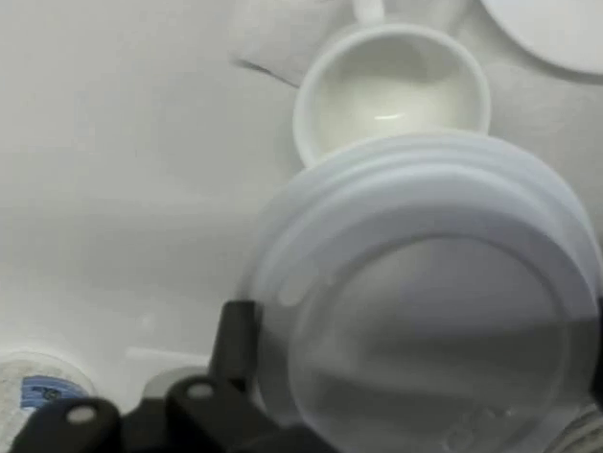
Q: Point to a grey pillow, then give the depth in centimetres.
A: I don't see the grey pillow anywhere in the frame.
Q: Point to the white coffee cup lid.
A: <430, 308>
Q: I want to know how far the white handled cup at pixel <388, 87> is from the camera.
A: 26.2 centimeters
